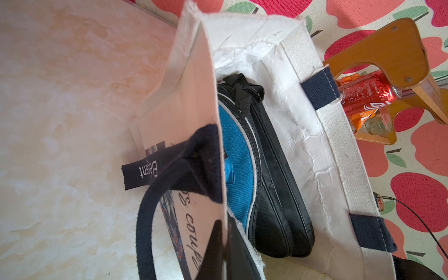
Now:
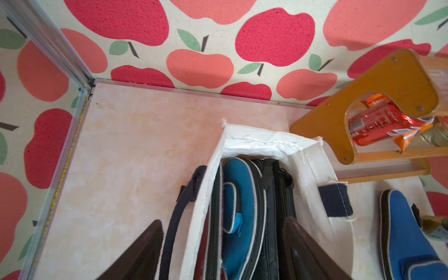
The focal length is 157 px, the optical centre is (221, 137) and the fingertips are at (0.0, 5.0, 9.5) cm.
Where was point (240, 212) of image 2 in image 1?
[227, 156]
